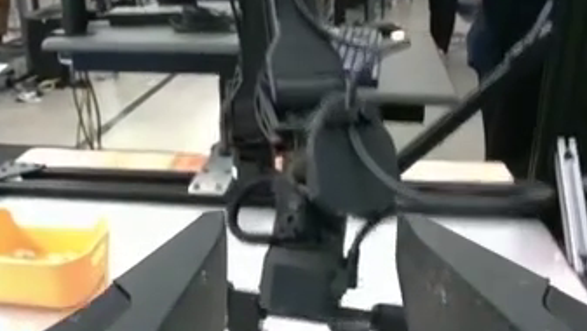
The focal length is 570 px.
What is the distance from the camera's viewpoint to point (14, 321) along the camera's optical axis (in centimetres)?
51.7

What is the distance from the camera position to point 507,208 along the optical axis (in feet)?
2.300

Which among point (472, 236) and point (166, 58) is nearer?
point (472, 236)

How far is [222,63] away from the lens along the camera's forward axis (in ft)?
3.315

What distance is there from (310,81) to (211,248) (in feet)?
1.182

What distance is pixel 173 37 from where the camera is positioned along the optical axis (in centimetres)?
106.8

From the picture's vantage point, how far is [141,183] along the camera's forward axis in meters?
0.770

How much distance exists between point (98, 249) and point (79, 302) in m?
0.052

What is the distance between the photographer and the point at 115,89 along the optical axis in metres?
4.064

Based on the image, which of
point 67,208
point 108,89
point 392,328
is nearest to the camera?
point 392,328

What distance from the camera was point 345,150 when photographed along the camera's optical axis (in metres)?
0.365

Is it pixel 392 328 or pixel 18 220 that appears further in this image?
pixel 18 220

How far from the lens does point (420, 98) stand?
979mm

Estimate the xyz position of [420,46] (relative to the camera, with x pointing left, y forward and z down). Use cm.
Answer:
(-29.9, 134.3, -28.4)

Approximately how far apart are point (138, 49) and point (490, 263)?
3.359 feet

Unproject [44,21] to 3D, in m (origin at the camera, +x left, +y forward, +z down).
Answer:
(1.895, 4.135, -1.092)

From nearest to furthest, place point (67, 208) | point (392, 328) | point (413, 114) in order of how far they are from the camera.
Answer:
point (392, 328) < point (67, 208) < point (413, 114)

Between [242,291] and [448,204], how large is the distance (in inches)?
14.62

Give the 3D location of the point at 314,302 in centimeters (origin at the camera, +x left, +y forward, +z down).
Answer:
(-1.3, 36.3, 8.6)

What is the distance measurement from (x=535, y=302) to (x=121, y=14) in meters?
1.223

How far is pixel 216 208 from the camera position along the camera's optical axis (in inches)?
28.67

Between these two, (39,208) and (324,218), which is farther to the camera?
(39,208)
